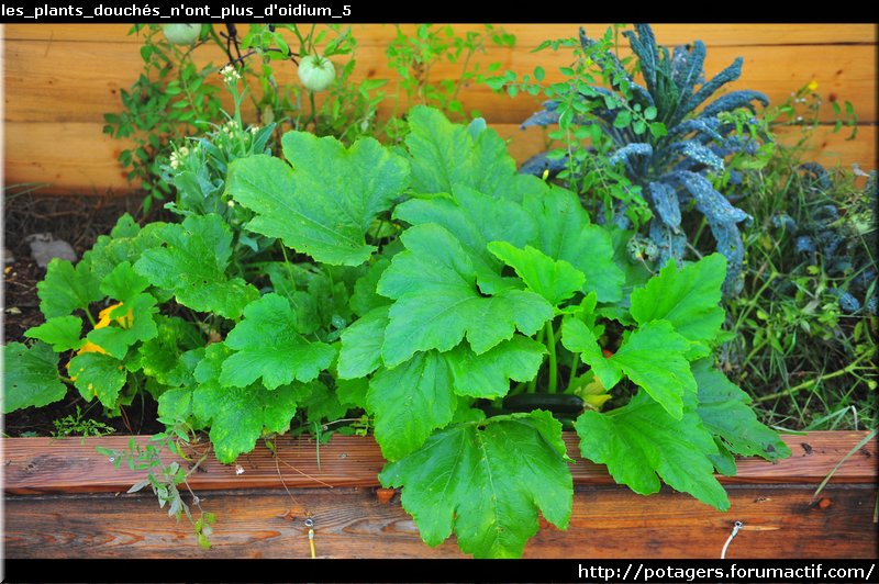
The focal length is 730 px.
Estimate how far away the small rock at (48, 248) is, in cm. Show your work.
Opposite edges: (29, 254), (76, 254)
Physical size ≈ 15.0 cm
Size in the image = 76 − 29 = 47 px
Distance = focal length × physical size / size in the image = 730 × 15.0 / 47 = 233.0 cm
